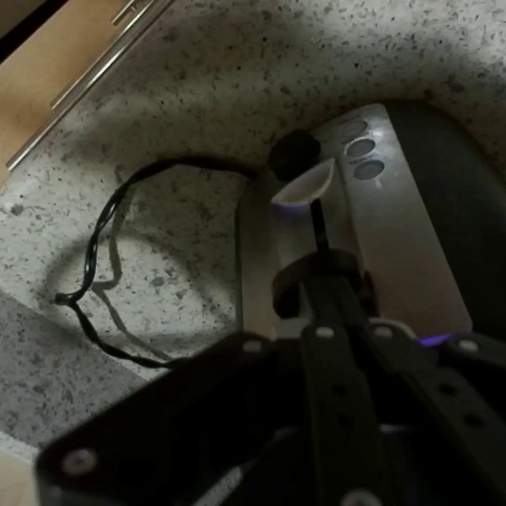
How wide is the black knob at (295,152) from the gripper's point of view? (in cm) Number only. 3
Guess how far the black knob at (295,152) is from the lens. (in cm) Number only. 27
